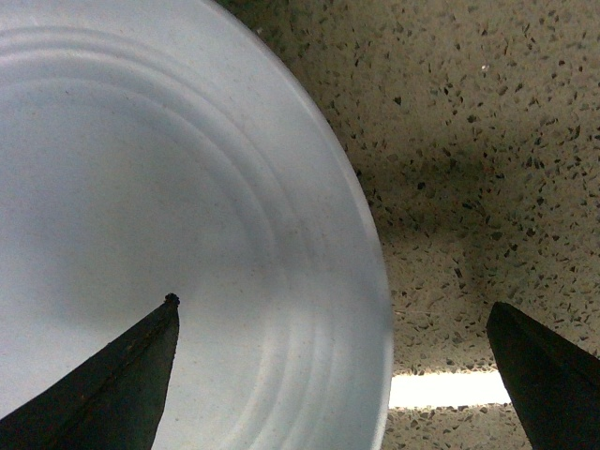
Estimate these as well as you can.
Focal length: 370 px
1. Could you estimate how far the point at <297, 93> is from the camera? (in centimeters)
10.0 cm.
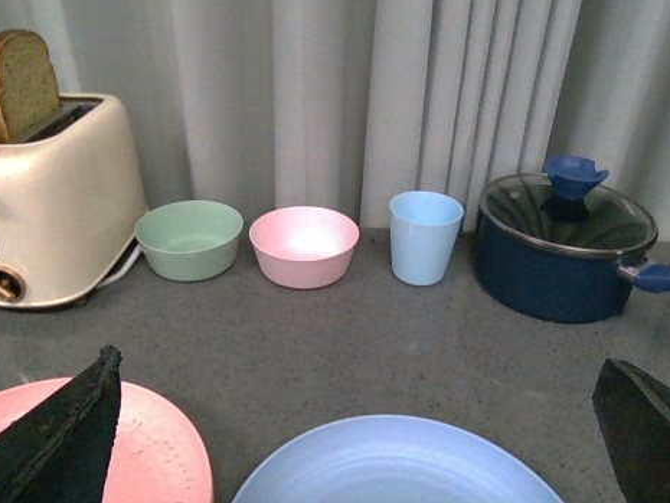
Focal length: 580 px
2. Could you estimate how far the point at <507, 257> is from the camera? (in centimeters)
57.5 cm.
